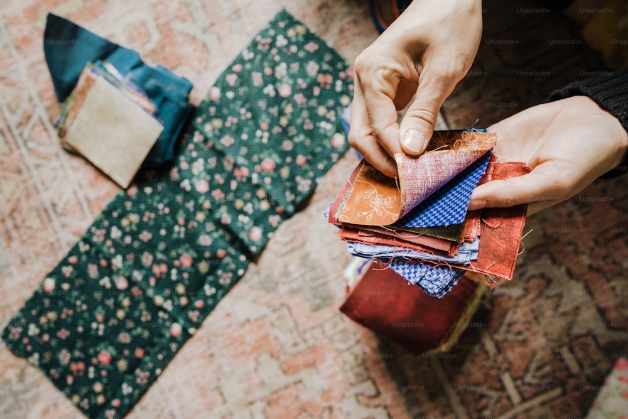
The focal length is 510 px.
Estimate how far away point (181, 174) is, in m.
0.51
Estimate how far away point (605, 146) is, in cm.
34.4
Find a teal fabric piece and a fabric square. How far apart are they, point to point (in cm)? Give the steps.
Teal fabric piece: pixel (130, 65), depth: about 50.6 cm
Fabric square: pixel (412, 179), depth: about 29.7 cm
Offset in the image plane: about 27.2 cm
Depth offset = 50.6 - 29.7 = 20.9 cm
Distance = sqrt(offset in the image plane^2 + depth offset^2) = sqrt(27.2^2 + 20.9^2) = 34.3 cm
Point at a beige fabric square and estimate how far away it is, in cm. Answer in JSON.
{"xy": [113, 132], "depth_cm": 49.5}
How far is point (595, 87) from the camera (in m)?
0.37
